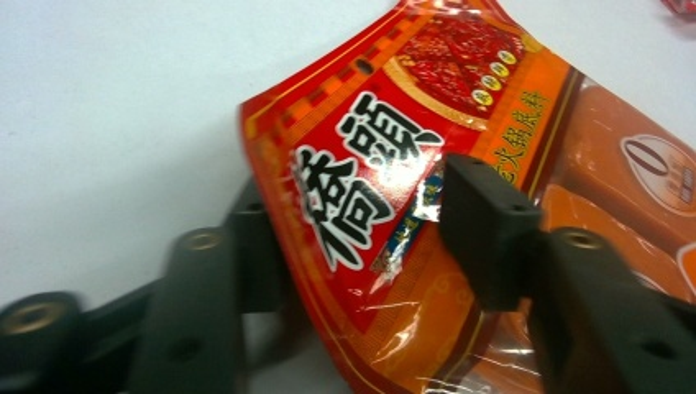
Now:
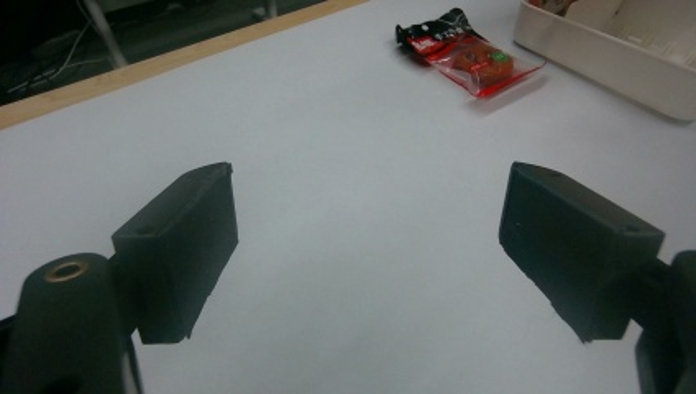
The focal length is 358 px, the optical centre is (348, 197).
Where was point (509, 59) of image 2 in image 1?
out of view
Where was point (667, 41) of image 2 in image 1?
out of view
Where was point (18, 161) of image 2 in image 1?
out of view
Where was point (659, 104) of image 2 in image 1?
out of view
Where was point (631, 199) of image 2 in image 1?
out of view
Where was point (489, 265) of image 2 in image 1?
out of view
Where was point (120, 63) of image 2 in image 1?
out of view
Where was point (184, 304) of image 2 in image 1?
on the gripper
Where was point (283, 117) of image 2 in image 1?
out of view
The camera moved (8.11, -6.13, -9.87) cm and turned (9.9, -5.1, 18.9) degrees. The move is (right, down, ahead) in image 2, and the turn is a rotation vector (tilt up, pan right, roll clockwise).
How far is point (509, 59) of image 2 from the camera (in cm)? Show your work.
Same point in image 1: out of view, so can't triangulate
Depth by eye ~ 37.9 cm
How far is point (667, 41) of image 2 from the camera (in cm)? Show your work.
Same point in image 1: out of view, so can't triangulate
Depth by eye ~ 42.2 cm
